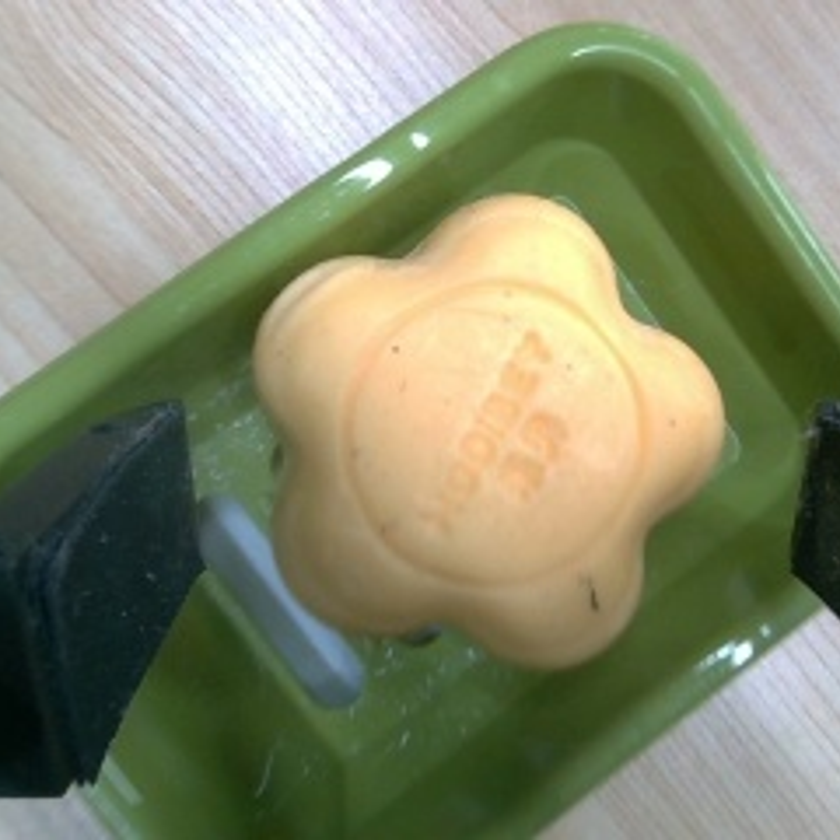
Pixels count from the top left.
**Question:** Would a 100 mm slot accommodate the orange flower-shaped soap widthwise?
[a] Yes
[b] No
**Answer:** a

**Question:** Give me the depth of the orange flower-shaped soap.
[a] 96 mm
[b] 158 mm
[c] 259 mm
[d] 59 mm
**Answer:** a

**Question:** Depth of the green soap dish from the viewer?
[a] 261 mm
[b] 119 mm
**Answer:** b

